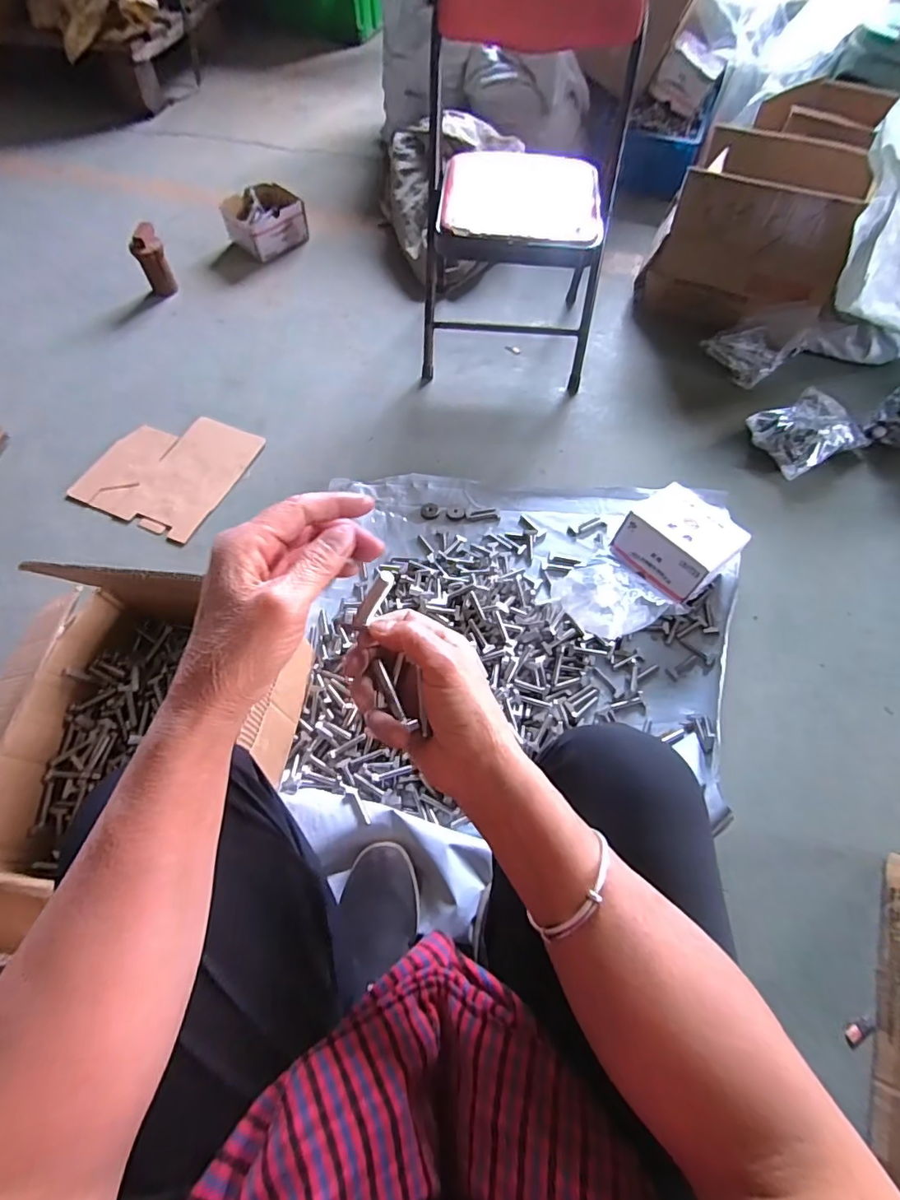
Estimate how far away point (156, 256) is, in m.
1.107
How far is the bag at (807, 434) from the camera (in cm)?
93.4
